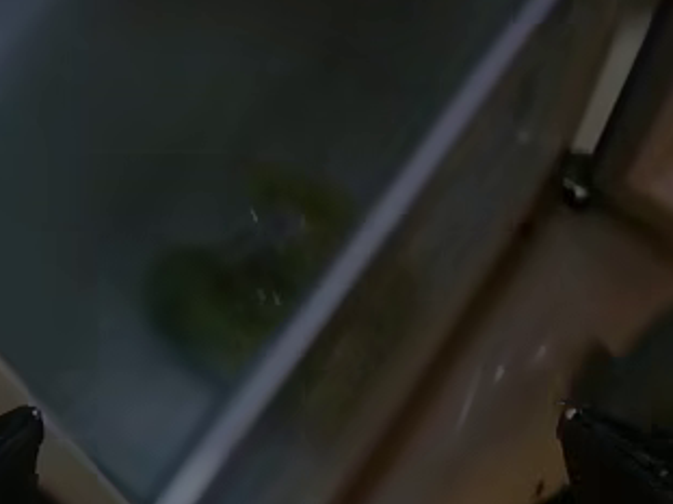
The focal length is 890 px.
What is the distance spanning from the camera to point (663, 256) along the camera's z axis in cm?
84.8

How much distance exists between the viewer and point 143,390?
0.568 m

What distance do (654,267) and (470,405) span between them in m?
0.224

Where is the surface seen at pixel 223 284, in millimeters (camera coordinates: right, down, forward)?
(-77, 22, 600)

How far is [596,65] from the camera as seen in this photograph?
0.750m

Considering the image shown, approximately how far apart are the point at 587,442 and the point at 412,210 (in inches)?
14.19

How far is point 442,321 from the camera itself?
731 millimetres

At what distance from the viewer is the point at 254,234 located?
0.619 m

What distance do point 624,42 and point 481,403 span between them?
311 mm

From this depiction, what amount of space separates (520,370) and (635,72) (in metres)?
0.263

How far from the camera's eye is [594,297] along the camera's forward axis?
32.92 inches

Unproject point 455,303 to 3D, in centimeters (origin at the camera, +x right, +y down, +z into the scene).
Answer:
(9.8, 4.4, 75.1)

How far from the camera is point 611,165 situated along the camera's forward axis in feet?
2.643

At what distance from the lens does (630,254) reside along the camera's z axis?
0.858 metres

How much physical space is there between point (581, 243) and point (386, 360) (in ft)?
0.955

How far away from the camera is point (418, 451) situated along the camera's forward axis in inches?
29.92

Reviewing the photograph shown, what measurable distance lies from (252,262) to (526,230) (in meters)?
0.353

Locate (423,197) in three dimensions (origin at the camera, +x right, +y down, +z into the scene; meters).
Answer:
(0.044, -0.027, 0.468)
